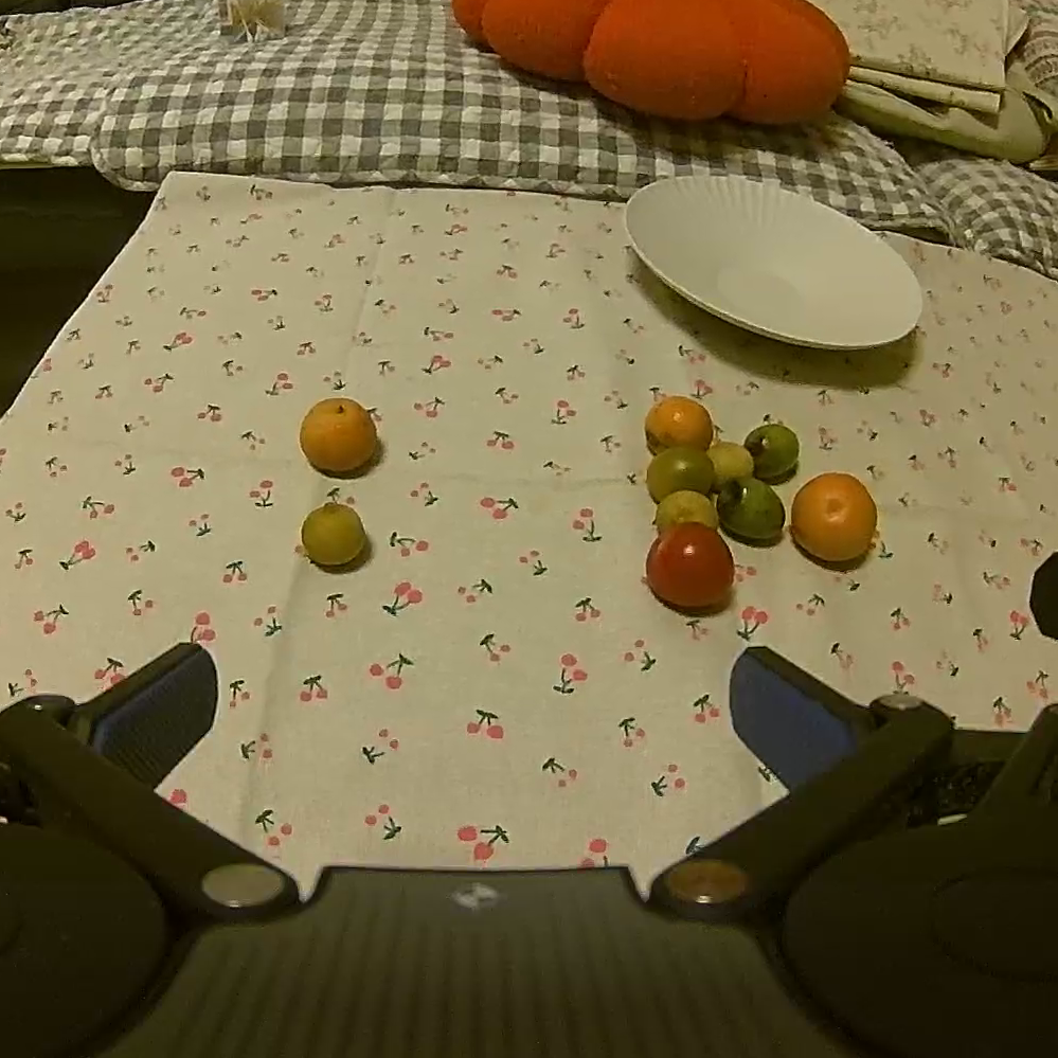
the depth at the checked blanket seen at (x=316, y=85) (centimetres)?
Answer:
57.3
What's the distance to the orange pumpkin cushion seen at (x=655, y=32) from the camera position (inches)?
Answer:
20.7
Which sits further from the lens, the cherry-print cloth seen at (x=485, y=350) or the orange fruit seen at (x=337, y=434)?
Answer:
cherry-print cloth
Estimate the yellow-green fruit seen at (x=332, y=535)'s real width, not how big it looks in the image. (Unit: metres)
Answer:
0.028
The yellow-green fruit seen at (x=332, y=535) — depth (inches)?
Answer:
12.8
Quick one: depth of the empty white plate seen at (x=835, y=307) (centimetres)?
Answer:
49.2
